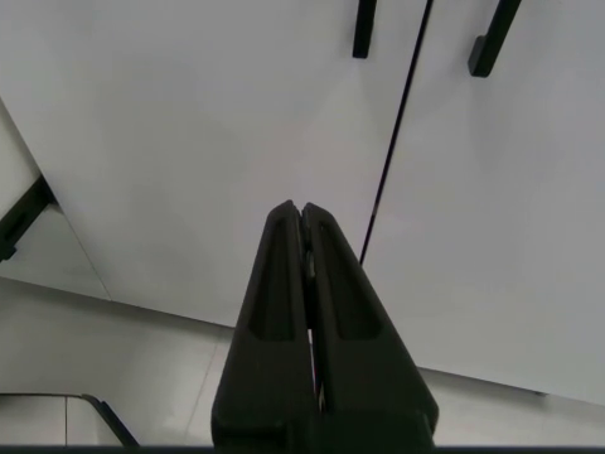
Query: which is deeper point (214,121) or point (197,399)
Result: That's point (197,399).
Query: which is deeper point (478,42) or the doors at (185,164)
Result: That's the doors at (185,164).
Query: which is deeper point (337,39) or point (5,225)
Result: That's point (5,225).
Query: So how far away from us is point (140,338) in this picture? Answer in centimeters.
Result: Roughly 74.1 centimetres from the viewpoint.
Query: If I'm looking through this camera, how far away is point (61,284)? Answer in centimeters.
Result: Approximately 67.2 centimetres.
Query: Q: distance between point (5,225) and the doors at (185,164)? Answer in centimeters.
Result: It's about 23.6 centimetres.
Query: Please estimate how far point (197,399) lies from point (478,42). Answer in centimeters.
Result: The distance is about 64.1 centimetres.
